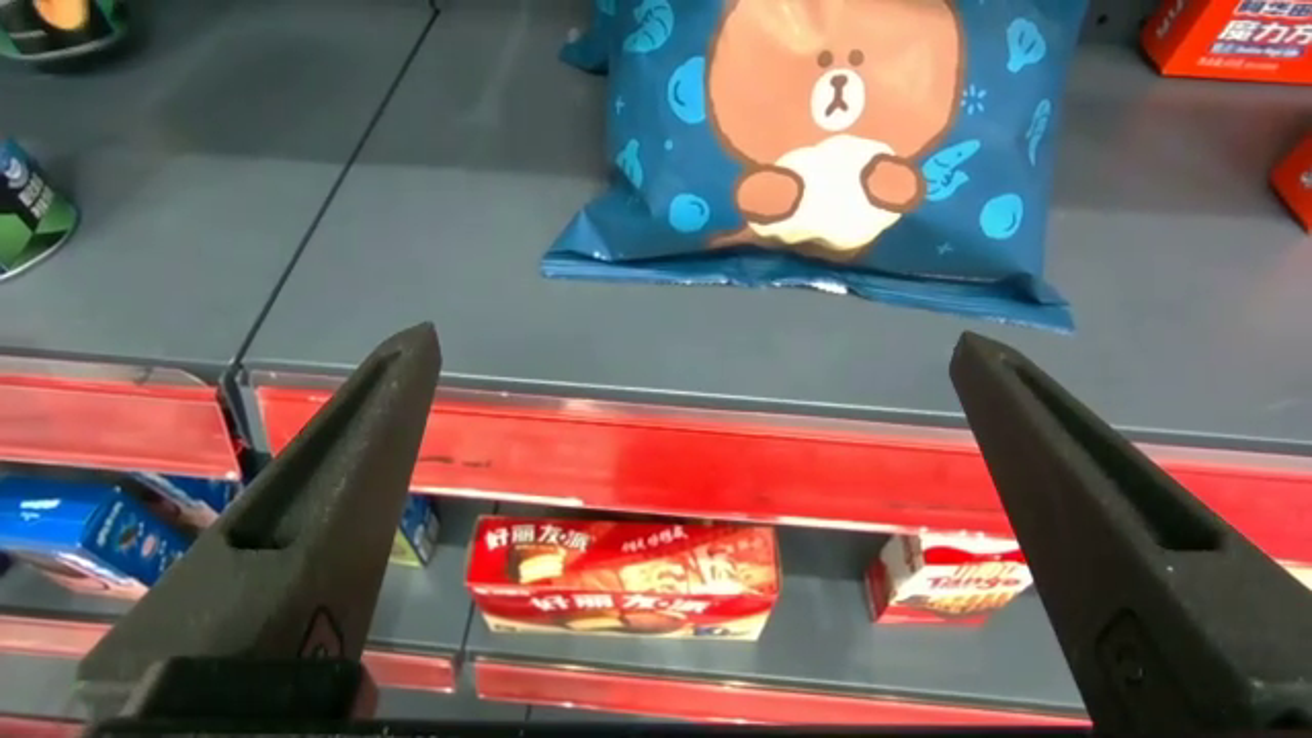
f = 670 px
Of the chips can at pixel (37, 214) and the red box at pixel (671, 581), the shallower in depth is the chips can.
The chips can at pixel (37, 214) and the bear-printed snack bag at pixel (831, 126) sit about 324 mm from each other.
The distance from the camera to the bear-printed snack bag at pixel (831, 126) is 226 mm.
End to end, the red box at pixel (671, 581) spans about 241 mm.
